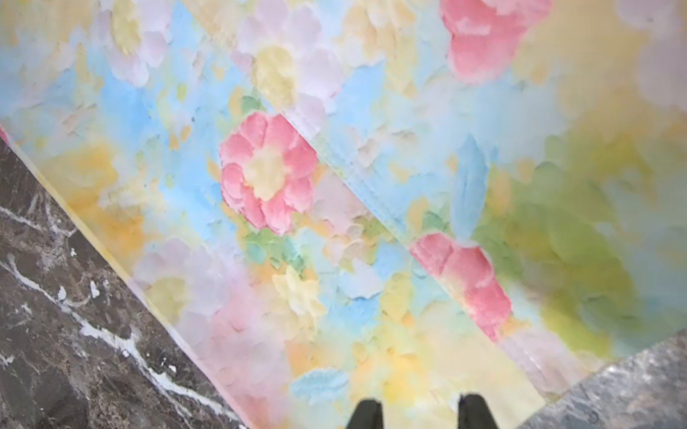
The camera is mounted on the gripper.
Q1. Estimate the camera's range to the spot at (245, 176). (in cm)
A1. The camera is separated from the spot at (245, 176) by 17.2 cm.

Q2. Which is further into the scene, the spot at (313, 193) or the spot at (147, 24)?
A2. For the spot at (313, 193) versus the spot at (147, 24), the deeper object is the spot at (147, 24).

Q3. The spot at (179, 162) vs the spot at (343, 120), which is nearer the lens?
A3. In the comparison between the spot at (179, 162) and the spot at (343, 120), the closer to the camera is the spot at (343, 120).

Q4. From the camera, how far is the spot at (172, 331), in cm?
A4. The range from the camera to the spot at (172, 331) is 20.5 cm.

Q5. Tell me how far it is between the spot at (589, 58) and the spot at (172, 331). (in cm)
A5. The real-world distance between the spot at (589, 58) and the spot at (172, 331) is approximately 19.5 cm.

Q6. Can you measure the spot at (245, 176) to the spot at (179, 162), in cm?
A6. The real-world distance between the spot at (245, 176) and the spot at (179, 162) is approximately 3.9 cm.

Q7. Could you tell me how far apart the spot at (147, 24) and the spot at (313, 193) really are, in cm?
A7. Measured in 3D, the distance from the spot at (147, 24) to the spot at (313, 193) is 10.4 cm.

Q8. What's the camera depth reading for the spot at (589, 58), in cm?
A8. The depth of the spot at (589, 58) is 8.9 cm.

